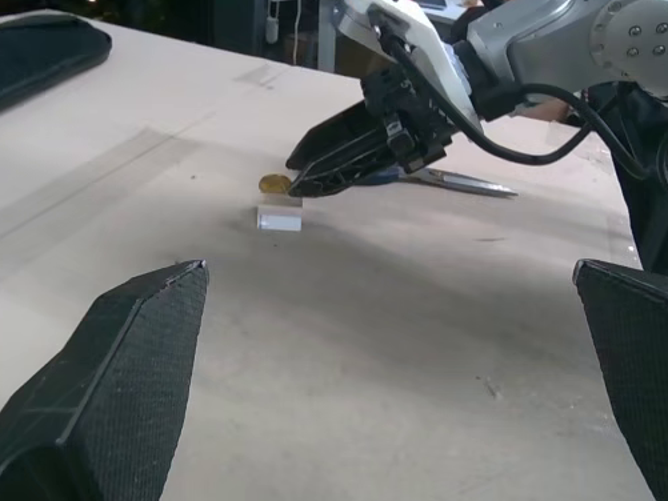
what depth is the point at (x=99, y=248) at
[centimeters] That's 30.8 cm.
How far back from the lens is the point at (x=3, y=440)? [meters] It's about 0.056 m away.
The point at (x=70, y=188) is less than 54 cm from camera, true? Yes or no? yes
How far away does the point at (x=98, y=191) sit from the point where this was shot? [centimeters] Roughly 36.2 cm.
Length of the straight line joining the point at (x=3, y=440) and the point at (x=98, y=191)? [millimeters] Close to 337 mm.
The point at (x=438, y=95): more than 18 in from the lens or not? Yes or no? no
